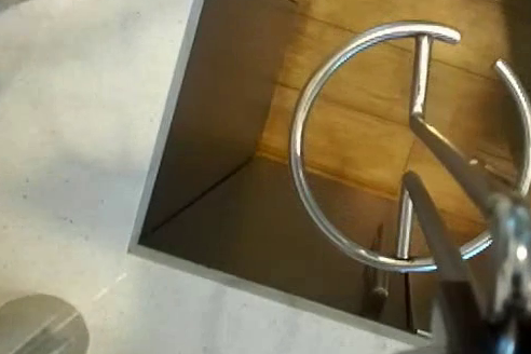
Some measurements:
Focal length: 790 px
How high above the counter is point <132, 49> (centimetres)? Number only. 0.0
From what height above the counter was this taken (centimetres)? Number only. 66.4
